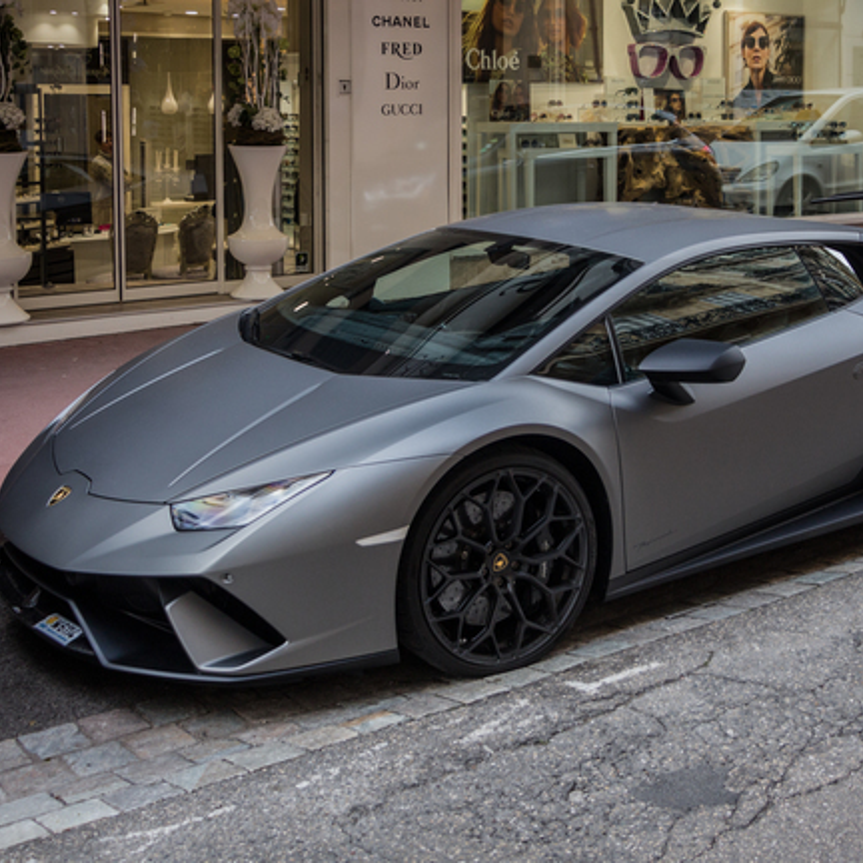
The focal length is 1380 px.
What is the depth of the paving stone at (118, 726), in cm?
385.2
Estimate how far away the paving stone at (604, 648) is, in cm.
436.3
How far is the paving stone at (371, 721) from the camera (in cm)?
381.1
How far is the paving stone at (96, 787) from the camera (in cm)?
347.7
